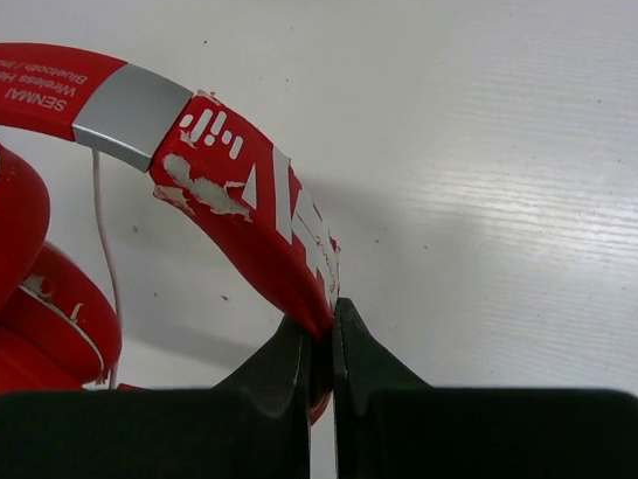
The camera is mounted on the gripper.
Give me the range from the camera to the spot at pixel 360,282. 298 mm
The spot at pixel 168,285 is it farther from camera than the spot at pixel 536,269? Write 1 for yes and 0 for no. 1
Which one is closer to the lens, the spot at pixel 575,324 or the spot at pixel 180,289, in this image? The spot at pixel 575,324
